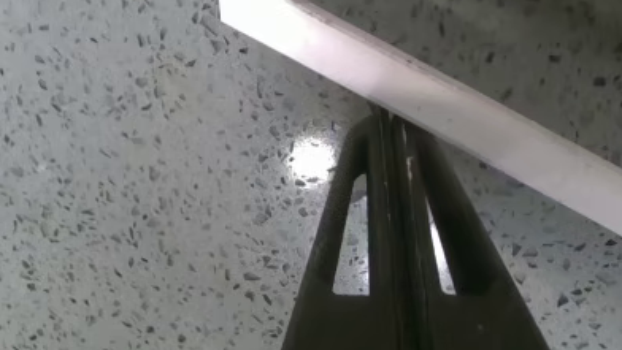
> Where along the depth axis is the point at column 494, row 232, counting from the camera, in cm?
About 15.2 cm
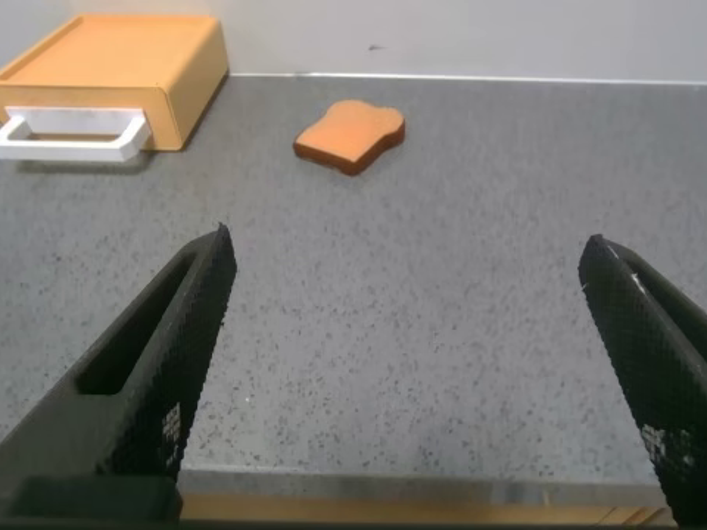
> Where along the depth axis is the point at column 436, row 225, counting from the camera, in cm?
About 44.3 cm
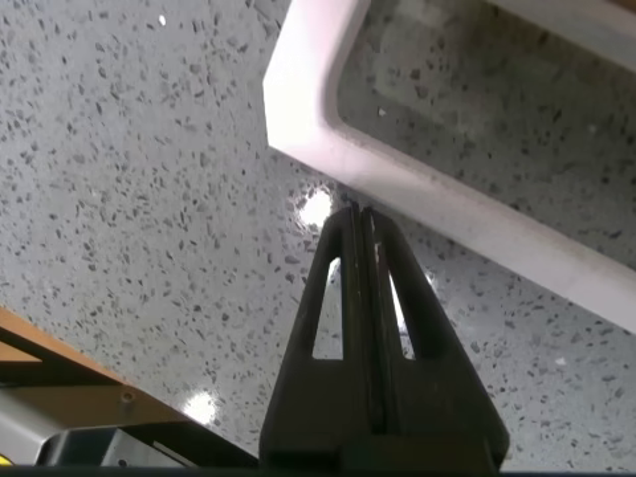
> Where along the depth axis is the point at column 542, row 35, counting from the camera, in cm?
About 11.7 cm
